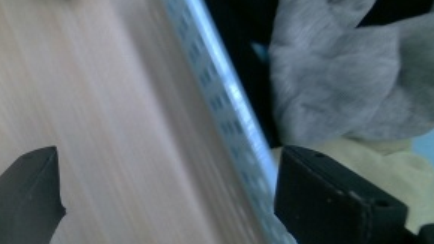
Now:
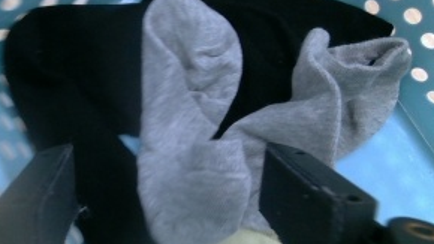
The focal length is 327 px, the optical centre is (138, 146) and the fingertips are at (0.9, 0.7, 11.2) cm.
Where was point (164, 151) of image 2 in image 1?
[300, 48]
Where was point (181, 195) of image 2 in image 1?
[328, 77]
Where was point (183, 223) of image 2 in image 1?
[315, 110]
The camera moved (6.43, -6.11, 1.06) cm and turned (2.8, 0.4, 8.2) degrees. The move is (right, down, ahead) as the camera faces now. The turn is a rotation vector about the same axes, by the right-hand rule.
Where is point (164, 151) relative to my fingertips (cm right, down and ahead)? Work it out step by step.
Same point in image 1: (300, 48)
Lens distortion: small
Corrected for the turn = (300, 48) rotated by (-2.8, -0.4, -8.2) degrees = (281, 44)
Parallax in x = 281 - 164 = 117 px
Pixels from centre = 281 - 138 = 143 px
Depth = (focal length × move right - pixels from centre × move ahead) / parallax = (327 × 6.43 - 143 × 1.06) / 117 = (2102.61 - 151.58) / 117 = 1951.03 / 117 = 16.7 cm
Right of the camera = (x - centre x) × depth / focal length = (164 - 138) × 16.7 / 327 = 1.3 cm
Down from the camera = (y - centre y) × depth / focal length = (151 - 146) × 16.7 / 327 = 0.3 cm
From the fingertips = (right, down, depth) - fingertips = (1.3, 0.3, 16.7) - (0.9, 0.7, 11.2) = (0.4, -0.4, 5.5) cm
Would the fingertips close on that exact spot? no
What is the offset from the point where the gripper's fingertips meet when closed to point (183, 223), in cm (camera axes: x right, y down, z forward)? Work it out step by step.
Same point in image 1: (315, 110)
Lens distortion: small
Corrected for the turn = (315, 110) rotated by (-2.8, -0.4, -8.2) degrees = (305, 102)
Parallax in x = 305 - 183 = 122 px
Pixels from centre = 305 - 138 = 167 px
Depth = (focal length × move right - pixels from centre × move ahead) / parallax = (327 × 6.43 - 167 × 1.06) / 122 = (2102.61 - 177.02) / 122 = 1925.59 / 122 = 15.8 cm
Right of the camera = (x - centre x) × depth / focal length = (183 - 138) × 15.8 / 327 = 2.2 cm
Down from the camera = (y - centre y) × depth / focal length = (223 - 146) × 15.8 / 327 = 3.7 cm
From the fingertips = (right, down, depth) - fingertips = (2.2, 3.7, 15.8) - (0.9, 0.7, 11.2) = (1.3, 3.0, 4.6) cm
Would the fingertips close on that exact spot? no
